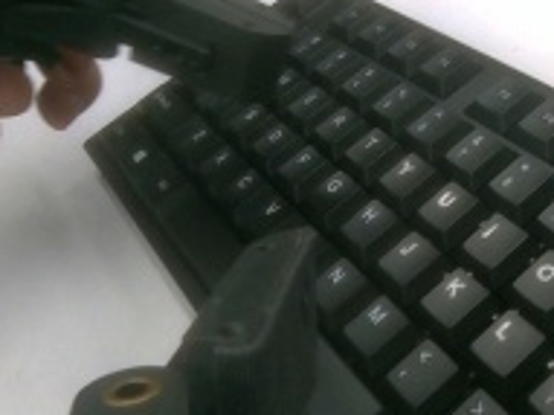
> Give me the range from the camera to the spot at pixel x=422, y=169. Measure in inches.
7.3
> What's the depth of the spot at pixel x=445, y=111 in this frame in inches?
7.7
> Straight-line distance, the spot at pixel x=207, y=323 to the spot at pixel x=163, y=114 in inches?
7.9
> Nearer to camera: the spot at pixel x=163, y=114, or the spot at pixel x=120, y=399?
spot at pixel x=120, y=399
